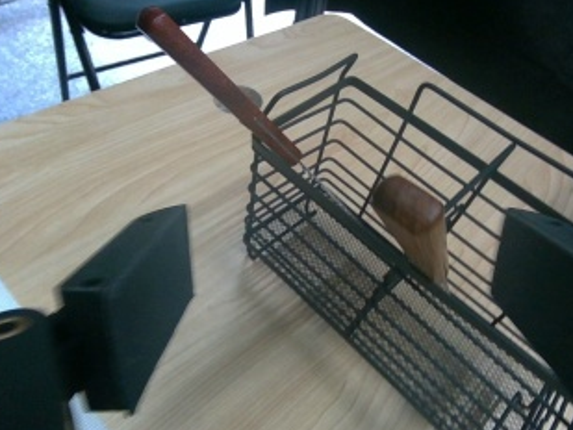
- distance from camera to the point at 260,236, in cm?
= 30.3
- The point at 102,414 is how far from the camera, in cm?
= 22.5
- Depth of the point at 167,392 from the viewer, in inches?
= 9.3
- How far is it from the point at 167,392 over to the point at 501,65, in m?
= 1.284
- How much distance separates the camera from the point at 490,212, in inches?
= 14.2
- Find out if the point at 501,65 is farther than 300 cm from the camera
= No
